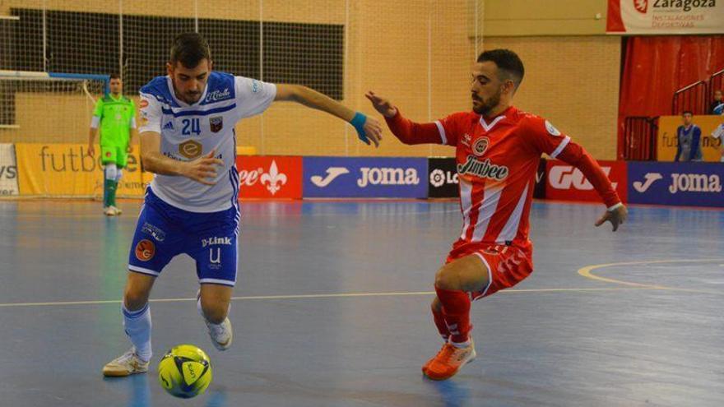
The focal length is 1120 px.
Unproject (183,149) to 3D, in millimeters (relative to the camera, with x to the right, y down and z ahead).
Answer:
(-1036, -316, 6527)

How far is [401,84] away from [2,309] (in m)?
22.1

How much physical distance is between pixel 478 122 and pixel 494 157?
0.97 ft

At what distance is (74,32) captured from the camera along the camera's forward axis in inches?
1067

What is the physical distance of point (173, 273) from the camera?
1153cm

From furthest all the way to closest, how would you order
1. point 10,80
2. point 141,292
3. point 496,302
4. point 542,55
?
1. point 542,55
2. point 10,80
3. point 496,302
4. point 141,292

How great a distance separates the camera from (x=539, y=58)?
3234cm

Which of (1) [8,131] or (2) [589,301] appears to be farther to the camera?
(1) [8,131]

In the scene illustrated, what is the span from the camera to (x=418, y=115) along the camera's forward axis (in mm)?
30469

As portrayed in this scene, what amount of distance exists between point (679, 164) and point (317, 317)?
1831 centimetres

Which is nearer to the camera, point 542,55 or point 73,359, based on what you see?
point 73,359

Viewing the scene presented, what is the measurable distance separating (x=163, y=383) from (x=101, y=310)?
3183 millimetres

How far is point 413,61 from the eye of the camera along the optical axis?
30453mm

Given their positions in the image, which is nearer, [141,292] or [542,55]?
[141,292]

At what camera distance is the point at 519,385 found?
21.2 feet

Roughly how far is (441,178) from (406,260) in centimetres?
1474

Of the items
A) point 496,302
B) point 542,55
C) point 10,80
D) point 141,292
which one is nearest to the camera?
point 141,292

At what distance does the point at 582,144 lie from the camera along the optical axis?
32.6 metres

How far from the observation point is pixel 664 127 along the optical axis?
29391 mm

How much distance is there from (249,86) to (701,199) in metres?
19.8

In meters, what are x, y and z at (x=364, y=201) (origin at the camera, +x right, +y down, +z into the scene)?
(0.05, -0.06, 26.30)

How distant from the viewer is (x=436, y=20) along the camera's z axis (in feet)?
101

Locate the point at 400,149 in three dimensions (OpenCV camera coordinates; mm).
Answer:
(1027, -1458, 30125)
